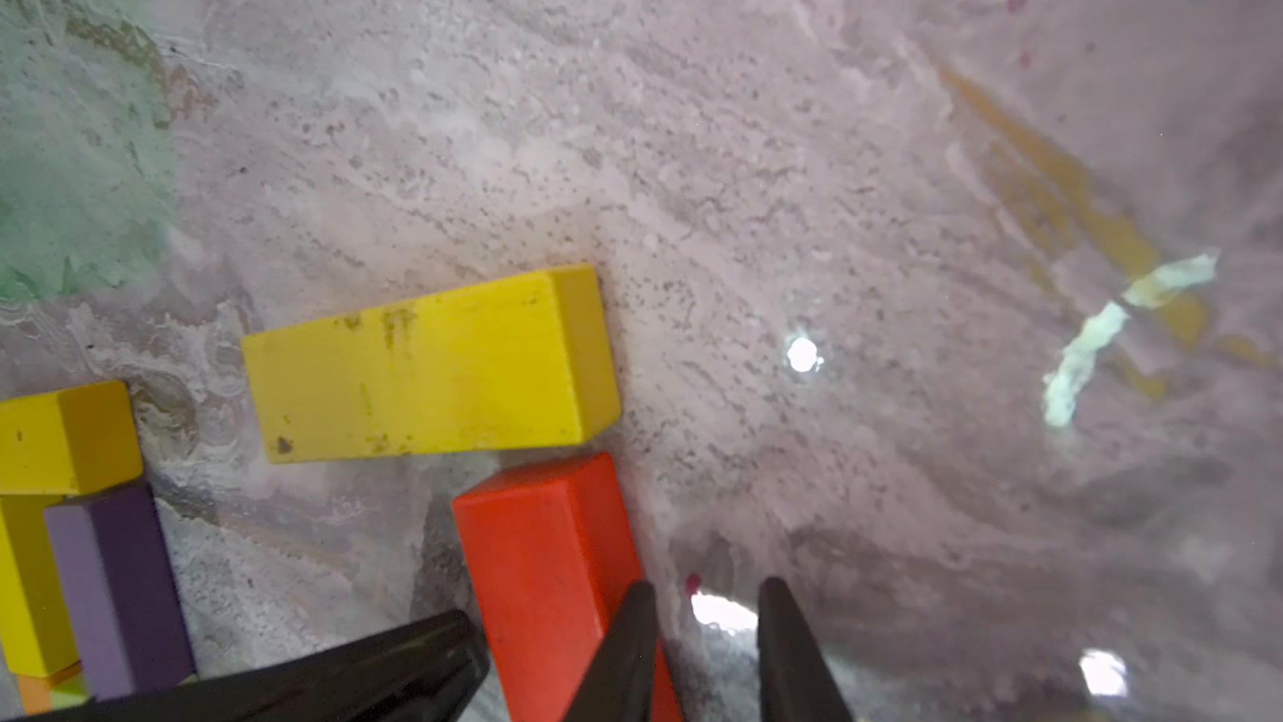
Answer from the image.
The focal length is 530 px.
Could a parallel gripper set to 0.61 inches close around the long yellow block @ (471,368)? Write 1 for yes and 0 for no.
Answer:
0
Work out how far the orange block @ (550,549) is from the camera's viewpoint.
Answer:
3.7 inches from the camera.
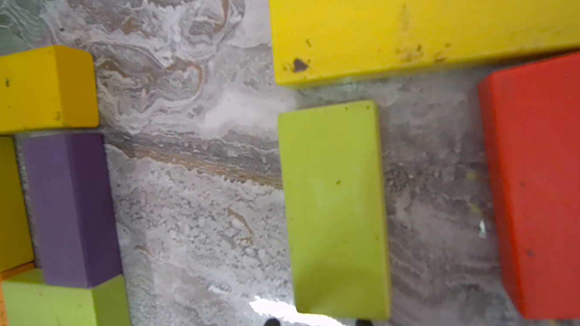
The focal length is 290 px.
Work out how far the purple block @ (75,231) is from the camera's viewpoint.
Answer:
4.7 inches from the camera.
